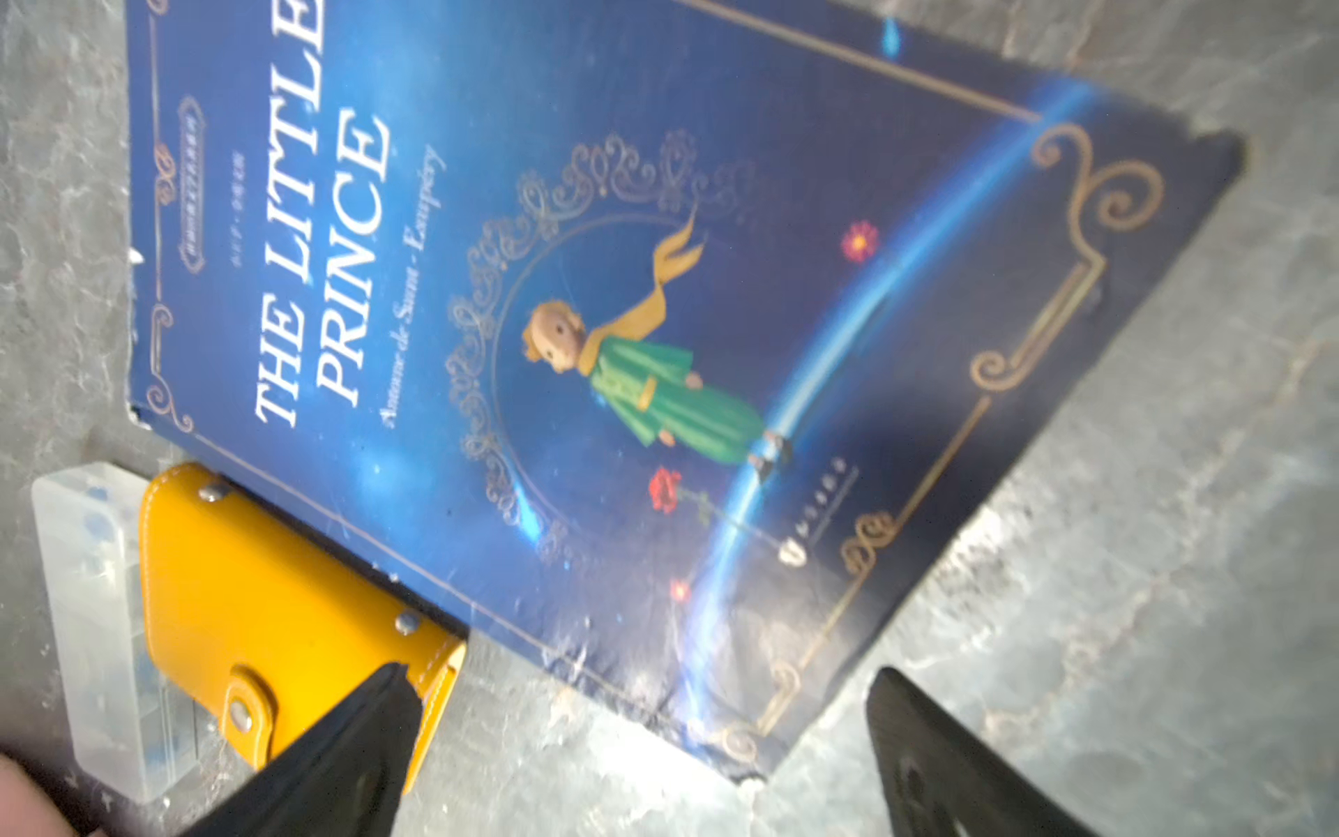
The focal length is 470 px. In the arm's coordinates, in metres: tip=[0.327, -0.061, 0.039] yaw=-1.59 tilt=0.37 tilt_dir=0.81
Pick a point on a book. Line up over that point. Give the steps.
Book: pixel (653, 326)
Spot straight below the gripper: (662, 616)
Offset right in the image ≈ 0.000 m
Offset up in the image ≈ 0.066 m
Image right, in the arm's axes = (cos(yaw), sin(yaw)) = (cos(-1.59), sin(-1.59)) = (-0.019, -1.000)
Image up, in the arm's axes = (-sin(yaw), cos(yaw)) = (1.000, -0.019)
Move = offset right × image right + offset up × image up = 0.000 × (-0.019, -1.000) + 0.066 × (1.000, -0.019) = (0.066, -0.001) m
New position = tip + move = (0.327, -0.061) + (0.066, -0.001) = (0.393, -0.062) m
Distance to move = √(0.066² + (-0.001)²) = 0.066 m
Lined up before the move (within 0.02 m)? 0.066 ≥ 0.02, so no
